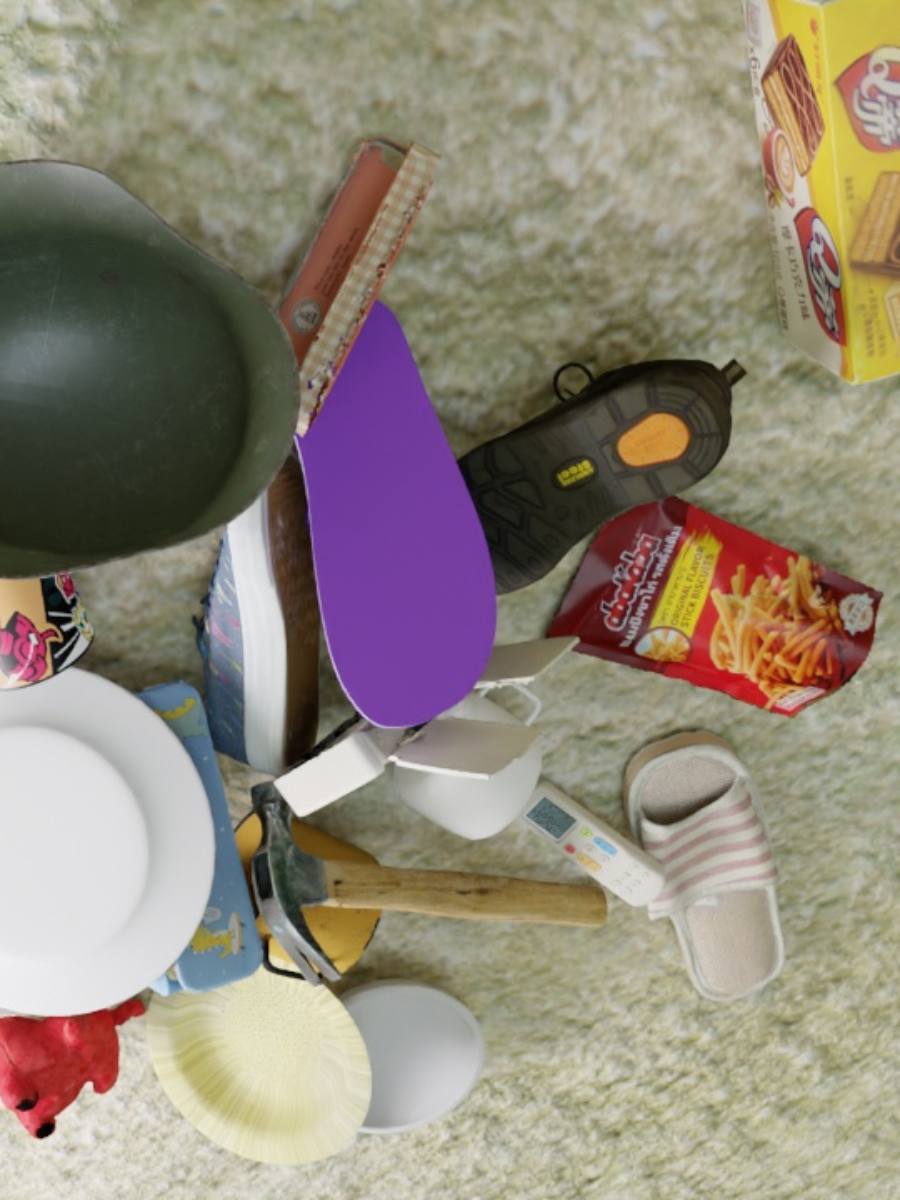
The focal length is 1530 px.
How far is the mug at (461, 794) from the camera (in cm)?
107.5
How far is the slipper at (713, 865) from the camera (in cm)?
118.5
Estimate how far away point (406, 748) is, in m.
0.958
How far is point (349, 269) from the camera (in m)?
0.873
